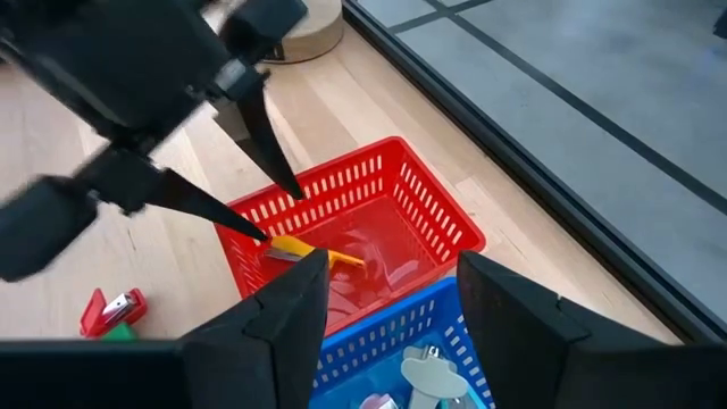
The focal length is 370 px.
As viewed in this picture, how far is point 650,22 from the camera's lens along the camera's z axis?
2067 mm

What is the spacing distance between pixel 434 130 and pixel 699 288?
1304 mm

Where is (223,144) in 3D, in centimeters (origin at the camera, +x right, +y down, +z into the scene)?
(-13.7, -5.8, 36.4)

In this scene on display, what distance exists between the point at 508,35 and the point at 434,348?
2.15 metres

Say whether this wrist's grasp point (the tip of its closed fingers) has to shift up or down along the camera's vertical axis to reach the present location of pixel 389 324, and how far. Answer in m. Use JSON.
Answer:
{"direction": "down", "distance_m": 0.055}

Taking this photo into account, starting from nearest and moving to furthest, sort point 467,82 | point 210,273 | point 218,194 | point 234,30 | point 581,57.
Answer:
point 234,30
point 210,273
point 218,194
point 467,82
point 581,57

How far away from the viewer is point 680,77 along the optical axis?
1.78 meters

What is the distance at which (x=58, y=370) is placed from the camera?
0.03 m

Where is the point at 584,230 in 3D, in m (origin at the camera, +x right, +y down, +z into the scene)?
(0.182, 0.022, 0.297)

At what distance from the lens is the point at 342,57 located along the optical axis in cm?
44.7

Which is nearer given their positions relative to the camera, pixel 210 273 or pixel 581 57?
pixel 210 273

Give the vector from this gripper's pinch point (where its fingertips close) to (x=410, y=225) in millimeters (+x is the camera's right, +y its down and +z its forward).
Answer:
(31, 0, 199)

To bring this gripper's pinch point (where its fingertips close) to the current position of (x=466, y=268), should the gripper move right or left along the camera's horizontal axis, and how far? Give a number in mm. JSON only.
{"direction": "right", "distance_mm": 18}

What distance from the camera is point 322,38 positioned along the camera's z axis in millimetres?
431

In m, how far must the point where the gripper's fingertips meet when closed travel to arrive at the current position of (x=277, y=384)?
0.06

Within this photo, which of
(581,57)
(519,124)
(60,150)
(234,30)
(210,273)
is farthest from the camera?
(581,57)

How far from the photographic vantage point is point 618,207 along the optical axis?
133.7 centimetres

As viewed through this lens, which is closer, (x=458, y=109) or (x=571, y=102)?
(x=458, y=109)

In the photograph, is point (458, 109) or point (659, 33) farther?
point (659, 33)

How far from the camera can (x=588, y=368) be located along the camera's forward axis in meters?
0.05

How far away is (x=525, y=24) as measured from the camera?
205.6 cm

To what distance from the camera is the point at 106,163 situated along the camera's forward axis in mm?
155

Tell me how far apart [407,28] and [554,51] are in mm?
786

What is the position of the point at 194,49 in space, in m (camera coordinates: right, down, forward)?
(-0.060, -0.056, 0.132)

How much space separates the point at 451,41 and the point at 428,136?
1.81 metres

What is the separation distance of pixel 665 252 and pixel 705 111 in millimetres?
882

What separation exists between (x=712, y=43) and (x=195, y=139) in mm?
2695
